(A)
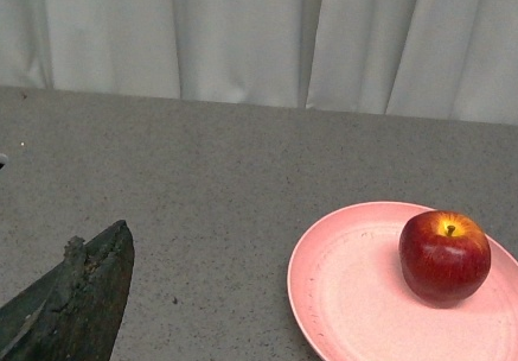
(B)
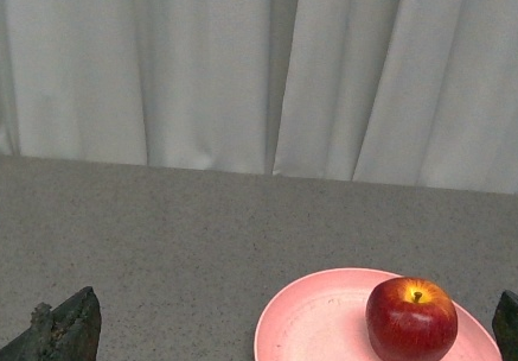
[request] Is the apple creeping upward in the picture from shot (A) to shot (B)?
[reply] no
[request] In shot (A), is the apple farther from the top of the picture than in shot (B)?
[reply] no
